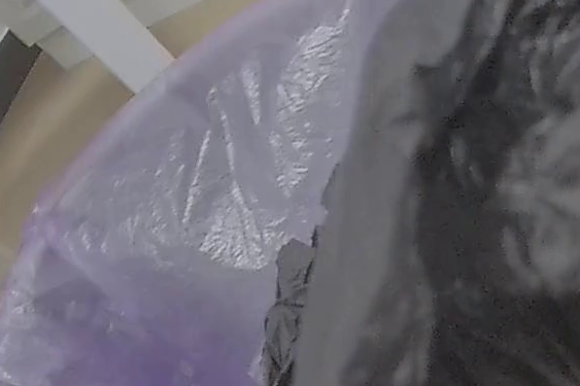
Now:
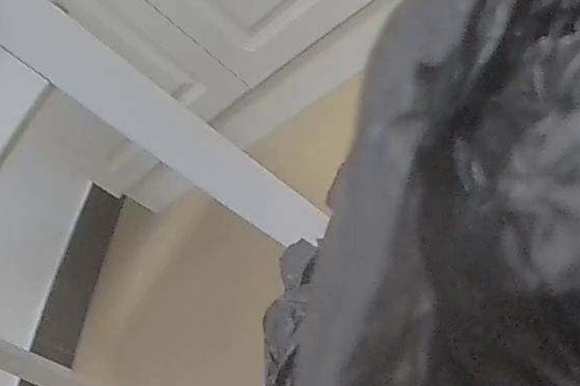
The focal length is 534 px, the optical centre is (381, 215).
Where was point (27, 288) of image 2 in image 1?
out of view
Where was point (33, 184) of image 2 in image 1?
out of view
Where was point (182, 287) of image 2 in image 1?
[75, 146]
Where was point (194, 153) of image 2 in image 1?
out of view
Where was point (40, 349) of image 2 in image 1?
out of view
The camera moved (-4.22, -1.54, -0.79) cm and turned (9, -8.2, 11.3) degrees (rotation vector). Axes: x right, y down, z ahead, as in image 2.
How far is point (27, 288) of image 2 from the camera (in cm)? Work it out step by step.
Same point in image 1: out of view, so can't triangulate
Depth by eye ≈ 94.4 cm
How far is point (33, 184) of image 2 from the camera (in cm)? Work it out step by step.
Same point in image 1: out of view, so can't triangulate
Depth by eye ≈ 104.2 cm
